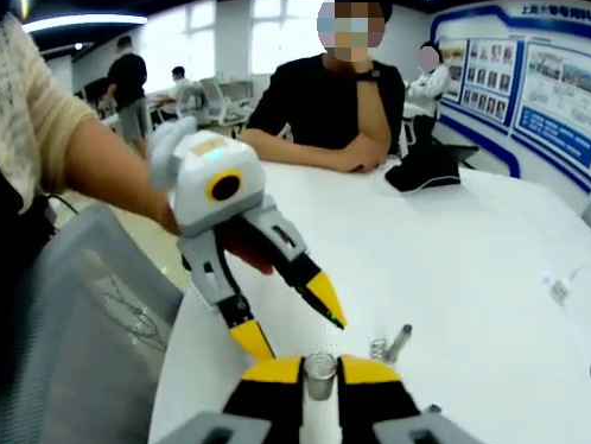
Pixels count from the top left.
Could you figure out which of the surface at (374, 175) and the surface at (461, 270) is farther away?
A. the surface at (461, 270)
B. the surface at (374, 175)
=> B
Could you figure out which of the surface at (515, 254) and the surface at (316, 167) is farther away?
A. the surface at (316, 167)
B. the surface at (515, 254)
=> A
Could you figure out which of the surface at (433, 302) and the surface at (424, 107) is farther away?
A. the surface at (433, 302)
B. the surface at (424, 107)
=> B
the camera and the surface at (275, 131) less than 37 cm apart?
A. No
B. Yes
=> A
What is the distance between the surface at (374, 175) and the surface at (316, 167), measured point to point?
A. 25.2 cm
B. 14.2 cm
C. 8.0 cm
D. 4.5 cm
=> B
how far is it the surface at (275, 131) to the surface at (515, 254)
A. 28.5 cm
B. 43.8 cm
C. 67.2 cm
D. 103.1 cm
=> C
